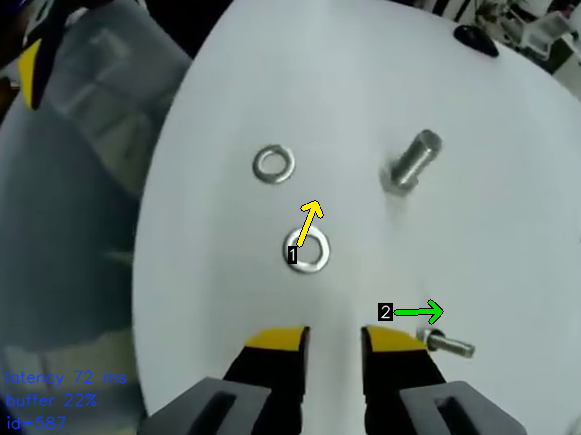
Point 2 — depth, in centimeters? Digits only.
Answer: 16.1
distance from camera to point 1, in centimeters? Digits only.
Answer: 19.1
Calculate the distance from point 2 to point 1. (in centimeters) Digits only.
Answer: 13.8
